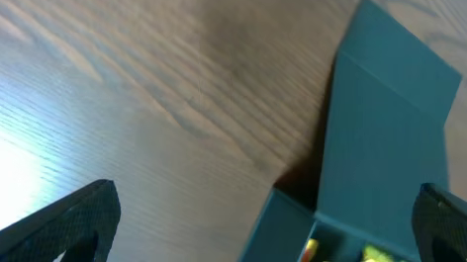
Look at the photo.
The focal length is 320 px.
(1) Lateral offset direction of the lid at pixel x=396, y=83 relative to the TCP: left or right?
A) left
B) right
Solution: B)
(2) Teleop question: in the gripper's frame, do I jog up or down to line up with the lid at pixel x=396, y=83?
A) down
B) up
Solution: A)
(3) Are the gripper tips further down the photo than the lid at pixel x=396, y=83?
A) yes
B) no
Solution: A)
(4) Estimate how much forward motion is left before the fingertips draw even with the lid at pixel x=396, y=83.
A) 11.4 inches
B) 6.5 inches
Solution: A)
